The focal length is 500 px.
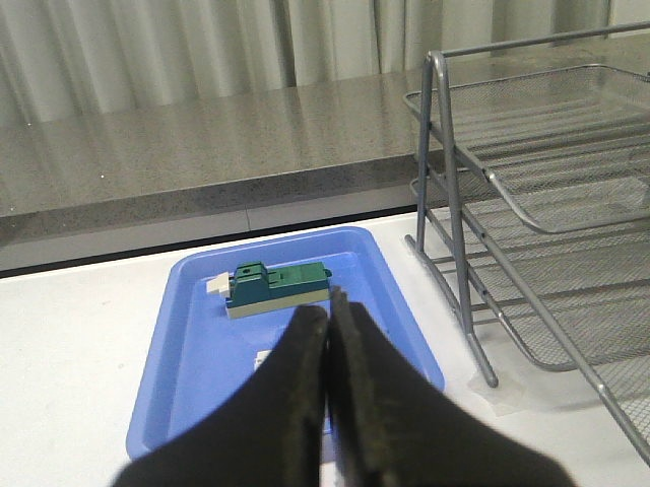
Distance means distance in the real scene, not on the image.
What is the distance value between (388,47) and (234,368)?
0.960m

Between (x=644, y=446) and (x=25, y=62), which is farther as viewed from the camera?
(x=25, y=62)

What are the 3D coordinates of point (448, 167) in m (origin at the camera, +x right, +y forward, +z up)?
(0.110, 0.446, 0.047)

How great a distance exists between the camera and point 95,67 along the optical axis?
3.912ft

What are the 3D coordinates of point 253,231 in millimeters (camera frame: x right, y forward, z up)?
(-110, 758, -17)

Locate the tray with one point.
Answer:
(184, 336)

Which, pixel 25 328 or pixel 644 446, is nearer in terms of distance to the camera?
pixel 644 446

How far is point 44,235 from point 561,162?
68.0cm

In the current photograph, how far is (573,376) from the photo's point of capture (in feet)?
1.454

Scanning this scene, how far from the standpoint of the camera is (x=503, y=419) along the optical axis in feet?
1.343

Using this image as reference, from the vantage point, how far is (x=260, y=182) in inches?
28.15

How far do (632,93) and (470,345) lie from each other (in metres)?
0.364

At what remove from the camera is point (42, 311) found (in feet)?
2.105

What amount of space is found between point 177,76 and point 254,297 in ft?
2.733

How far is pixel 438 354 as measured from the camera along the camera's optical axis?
19.14 inches

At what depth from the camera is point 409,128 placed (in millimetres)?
832

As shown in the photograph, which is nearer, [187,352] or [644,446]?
[644,446]

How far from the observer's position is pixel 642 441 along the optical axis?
26.6 centimetres
